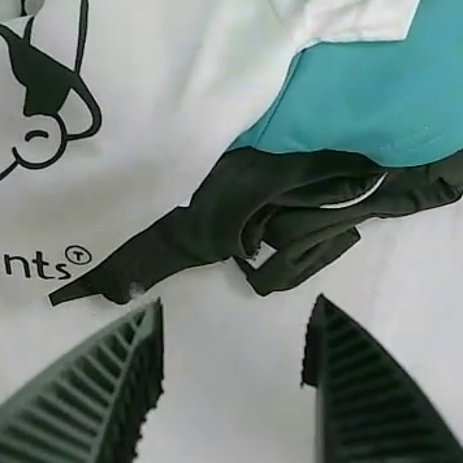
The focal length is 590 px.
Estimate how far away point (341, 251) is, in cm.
27.8
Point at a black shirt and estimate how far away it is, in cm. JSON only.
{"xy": [299, 210], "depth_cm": 26.2}
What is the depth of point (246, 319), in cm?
29.8
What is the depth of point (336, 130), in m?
0.224
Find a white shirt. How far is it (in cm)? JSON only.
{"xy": [145, 52], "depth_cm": 22.5}
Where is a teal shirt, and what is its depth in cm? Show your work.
Position in the image: (390, 78)
Opposite edges: (353, 41), (442, 157)
Span in the image = √((442 - 353)² + (157 - 41)²) = 146 px
Physical span ≈ 5.7 cm
Depth = focal length × physical span / span in the image = 590 × 5.7 / 146 = 23.0 cm
